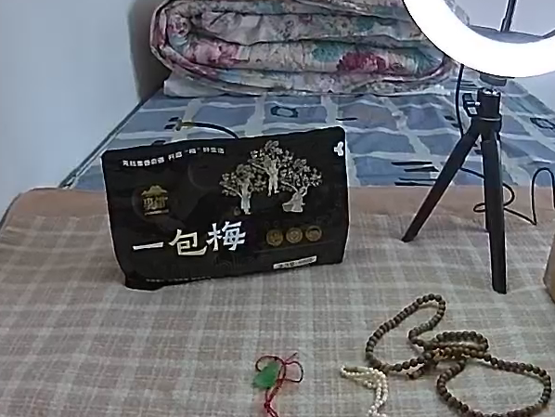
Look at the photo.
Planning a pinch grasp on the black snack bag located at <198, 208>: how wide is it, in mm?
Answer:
around 139 mm
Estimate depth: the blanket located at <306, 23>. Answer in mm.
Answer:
around 1235 mm
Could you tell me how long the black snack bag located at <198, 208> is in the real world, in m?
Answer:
around 0.235 m
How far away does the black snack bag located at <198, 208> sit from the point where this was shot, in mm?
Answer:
around 547 mm
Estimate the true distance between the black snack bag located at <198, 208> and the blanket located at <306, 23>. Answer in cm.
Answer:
around 86.8 cm
